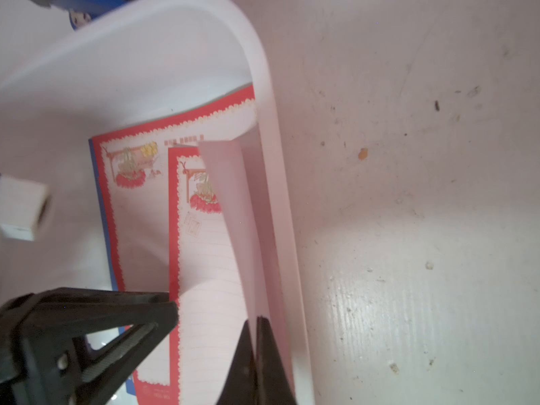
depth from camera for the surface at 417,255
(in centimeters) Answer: About 15 centimeters from the camera.
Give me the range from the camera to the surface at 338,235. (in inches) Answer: About 6 inches from the camera.
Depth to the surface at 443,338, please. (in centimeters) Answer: Close to 15 centimeters.
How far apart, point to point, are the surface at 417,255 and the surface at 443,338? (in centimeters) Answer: 5 centimeters or so.
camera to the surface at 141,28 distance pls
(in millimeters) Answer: The surface at 141,28 sits about 112 millimeters away.
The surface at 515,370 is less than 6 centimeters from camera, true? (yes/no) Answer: no
